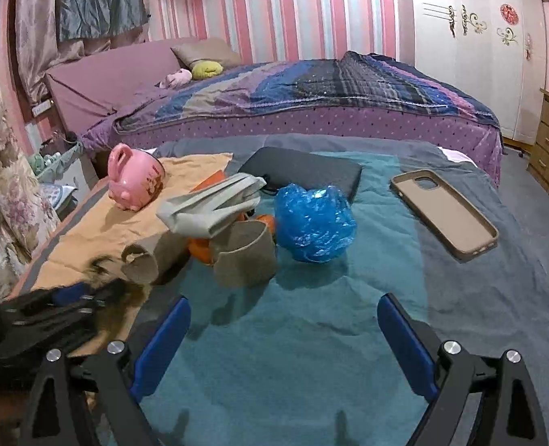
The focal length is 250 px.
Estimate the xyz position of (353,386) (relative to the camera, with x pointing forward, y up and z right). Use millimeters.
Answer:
(132, -107, 51)

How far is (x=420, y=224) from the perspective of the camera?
23.1cm

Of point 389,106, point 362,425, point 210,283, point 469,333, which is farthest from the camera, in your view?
point 389,106

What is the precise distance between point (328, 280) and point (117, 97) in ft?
6.337

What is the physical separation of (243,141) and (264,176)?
15.3cm

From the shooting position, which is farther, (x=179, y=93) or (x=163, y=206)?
(x=179, y=93)

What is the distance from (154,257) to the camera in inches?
7.59

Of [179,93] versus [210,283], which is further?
[179,93]

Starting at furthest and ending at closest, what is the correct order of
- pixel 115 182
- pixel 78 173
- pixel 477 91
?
pixel 477 91
pixel 78 173
pixel 115 182

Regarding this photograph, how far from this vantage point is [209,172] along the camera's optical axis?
14.06 inches

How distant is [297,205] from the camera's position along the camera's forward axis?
209mm

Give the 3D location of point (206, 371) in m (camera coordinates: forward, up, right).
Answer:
(0.151, -0.106, -0.049)

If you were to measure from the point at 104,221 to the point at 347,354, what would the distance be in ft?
1.163

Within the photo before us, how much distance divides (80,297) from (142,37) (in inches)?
95.70

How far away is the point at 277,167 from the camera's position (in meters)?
0.317

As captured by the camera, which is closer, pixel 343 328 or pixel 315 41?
pixel 343 328

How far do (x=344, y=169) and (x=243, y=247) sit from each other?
0.183 m

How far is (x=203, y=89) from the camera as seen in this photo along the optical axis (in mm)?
1057

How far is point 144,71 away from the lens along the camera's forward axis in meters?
1.596

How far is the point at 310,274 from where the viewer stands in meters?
0.211

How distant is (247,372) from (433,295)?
159mm

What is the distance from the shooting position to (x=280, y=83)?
2.913ft

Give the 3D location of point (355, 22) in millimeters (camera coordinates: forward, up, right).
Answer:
(1824, 2044, 801)
